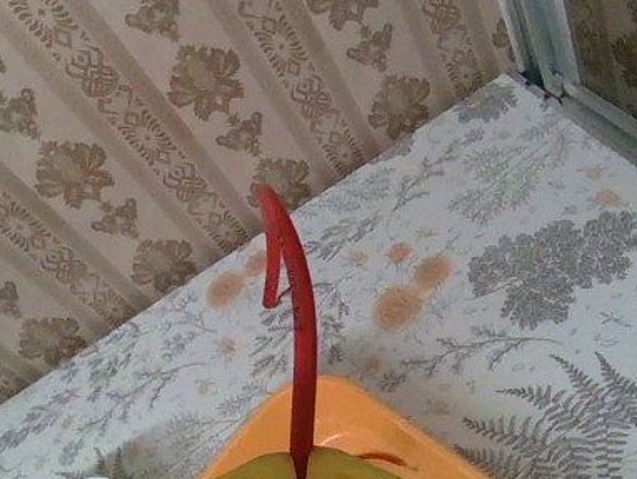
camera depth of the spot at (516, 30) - 25 in
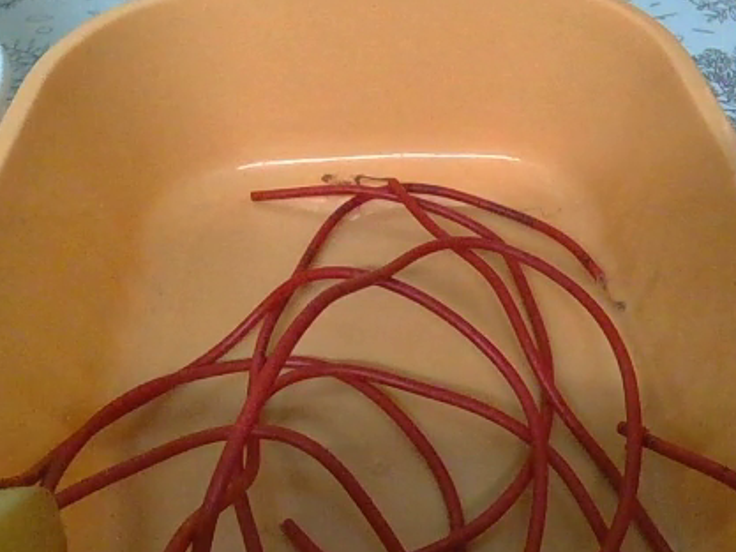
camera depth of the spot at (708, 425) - 6 in
